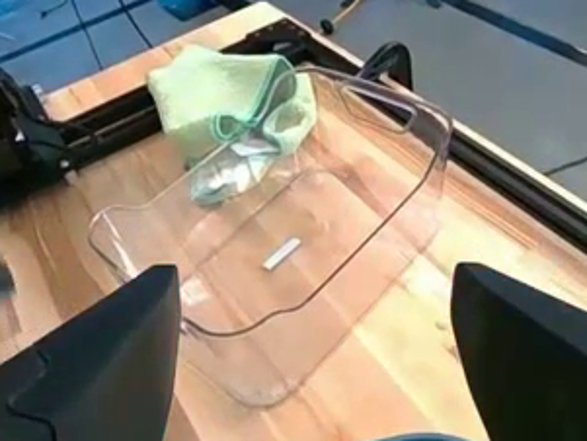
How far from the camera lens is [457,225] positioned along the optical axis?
1.793ft

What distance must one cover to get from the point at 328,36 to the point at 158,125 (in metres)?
1.91

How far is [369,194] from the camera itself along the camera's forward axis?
59.0 centimetres

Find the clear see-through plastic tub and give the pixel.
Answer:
[301, 252]

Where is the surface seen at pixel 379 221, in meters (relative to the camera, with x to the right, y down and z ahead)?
(0.075, 0.000, 0.563)

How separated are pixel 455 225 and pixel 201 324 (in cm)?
22.8

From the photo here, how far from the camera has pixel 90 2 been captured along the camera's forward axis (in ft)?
10.13

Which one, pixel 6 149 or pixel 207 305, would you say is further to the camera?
pixel 6 149

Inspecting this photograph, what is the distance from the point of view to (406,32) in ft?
7.98

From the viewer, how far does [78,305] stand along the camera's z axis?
54.6cm

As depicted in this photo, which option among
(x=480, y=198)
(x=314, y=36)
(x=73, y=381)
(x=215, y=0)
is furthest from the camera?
(x=215, y=0)

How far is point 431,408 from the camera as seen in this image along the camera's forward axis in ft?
1.43

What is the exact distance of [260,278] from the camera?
538 millimetres

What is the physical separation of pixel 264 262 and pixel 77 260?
0.18 m

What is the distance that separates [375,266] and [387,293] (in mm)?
31

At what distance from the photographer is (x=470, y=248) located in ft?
1.72

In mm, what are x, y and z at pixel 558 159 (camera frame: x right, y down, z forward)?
(745, -176, 1807)
